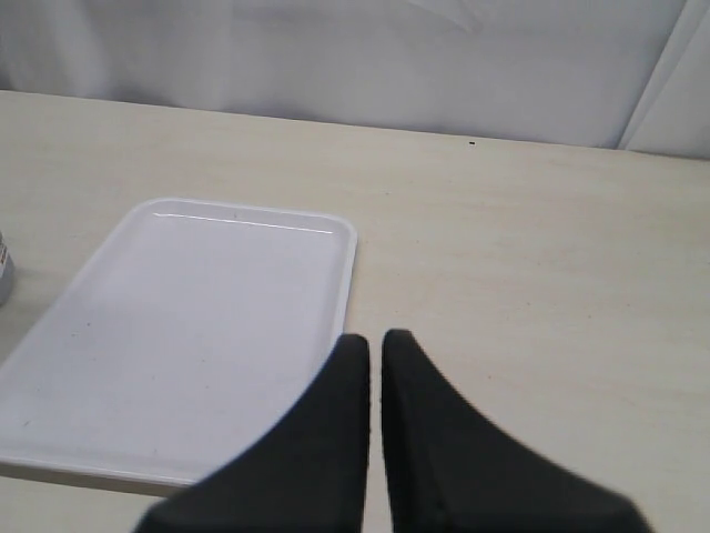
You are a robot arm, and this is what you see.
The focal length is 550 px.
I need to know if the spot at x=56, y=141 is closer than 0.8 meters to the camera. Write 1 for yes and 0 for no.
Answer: 1
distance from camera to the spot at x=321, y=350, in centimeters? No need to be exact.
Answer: Approx. 37 centimeters
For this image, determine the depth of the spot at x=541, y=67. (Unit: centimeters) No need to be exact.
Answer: Approx. 62 centimeters
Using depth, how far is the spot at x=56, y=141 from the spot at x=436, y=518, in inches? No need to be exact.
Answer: Approx. 25 inches
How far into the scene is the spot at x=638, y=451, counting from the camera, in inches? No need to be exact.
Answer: Approx. 13 inches
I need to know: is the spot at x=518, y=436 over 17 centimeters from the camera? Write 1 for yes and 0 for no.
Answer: 1
